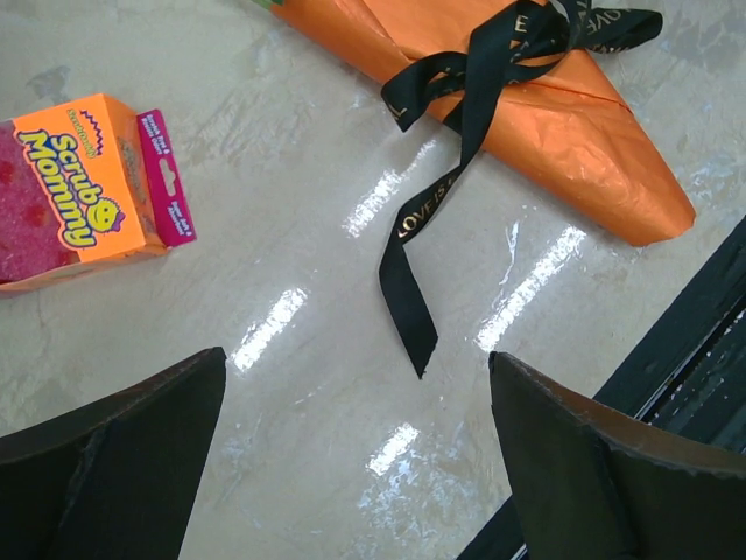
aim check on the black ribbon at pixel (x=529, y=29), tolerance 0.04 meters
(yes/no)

No

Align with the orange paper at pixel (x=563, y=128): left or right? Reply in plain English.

The orange paper at pixel (x=563, y=128) lies to the gripper's right.

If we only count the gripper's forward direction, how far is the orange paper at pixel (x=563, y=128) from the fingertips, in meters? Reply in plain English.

Along where the gripper points, the separation between its tips and the orange paper at pixel (x=563, y=128) is 0.183 meters.

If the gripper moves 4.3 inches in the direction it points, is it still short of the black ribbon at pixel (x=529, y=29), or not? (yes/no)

Yes

